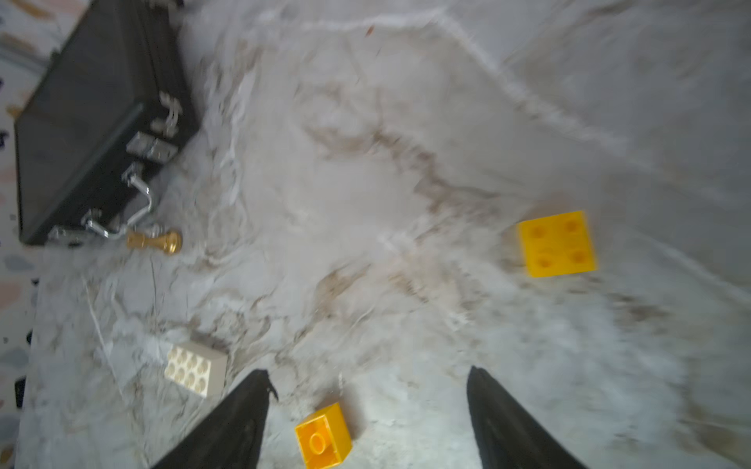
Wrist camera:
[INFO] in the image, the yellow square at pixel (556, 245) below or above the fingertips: above
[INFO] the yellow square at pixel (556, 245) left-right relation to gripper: right
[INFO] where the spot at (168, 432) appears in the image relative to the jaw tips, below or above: below
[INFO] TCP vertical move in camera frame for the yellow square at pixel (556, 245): up
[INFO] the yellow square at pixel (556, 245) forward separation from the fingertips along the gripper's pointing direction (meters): 0.069
